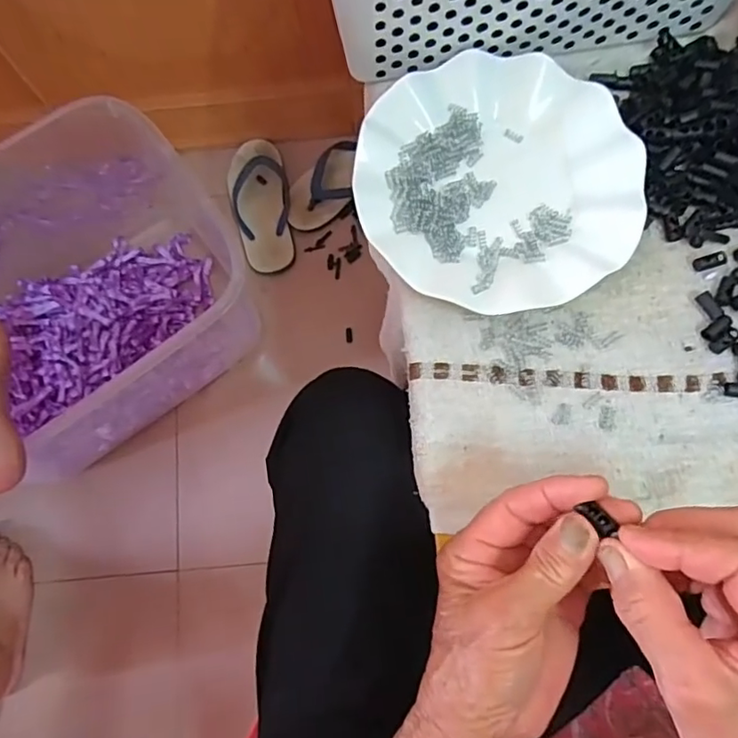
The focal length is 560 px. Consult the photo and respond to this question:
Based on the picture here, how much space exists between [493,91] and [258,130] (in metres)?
0.64

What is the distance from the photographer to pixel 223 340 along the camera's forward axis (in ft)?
2.80

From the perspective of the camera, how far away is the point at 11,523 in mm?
823

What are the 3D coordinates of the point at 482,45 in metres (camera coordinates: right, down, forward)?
(0.078, -0.221, 0.386)

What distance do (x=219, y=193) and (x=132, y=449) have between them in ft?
1.43

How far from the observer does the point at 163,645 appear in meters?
0.79

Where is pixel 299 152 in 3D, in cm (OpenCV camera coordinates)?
(-11.6, -36.1, 94.0)

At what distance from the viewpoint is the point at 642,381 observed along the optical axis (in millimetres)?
354

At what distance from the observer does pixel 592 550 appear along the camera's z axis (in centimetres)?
25.0

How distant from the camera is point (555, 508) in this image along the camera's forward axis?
0.864ft

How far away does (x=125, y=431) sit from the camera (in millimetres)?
812

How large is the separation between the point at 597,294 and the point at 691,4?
8.10 inches

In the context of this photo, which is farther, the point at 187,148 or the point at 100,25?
the point at 187,148

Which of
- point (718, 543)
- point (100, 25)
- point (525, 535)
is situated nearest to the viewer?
point (718, 543)

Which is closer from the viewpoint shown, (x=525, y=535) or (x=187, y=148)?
(x=525, y=535)

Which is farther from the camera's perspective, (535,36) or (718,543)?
(535,36)

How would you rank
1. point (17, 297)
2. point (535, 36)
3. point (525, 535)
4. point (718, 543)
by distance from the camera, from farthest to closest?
point (17, 297)
point (535, 36)
point (525, 535)
point (718, 543)

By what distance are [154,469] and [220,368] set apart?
175mm

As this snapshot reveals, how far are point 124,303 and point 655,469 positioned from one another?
2.515 ft

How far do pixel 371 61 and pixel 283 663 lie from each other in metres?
0.42

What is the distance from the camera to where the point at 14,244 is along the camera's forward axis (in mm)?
922

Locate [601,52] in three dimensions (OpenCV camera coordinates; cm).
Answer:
(16.6, -22.5, 40.2)

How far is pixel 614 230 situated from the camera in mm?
360
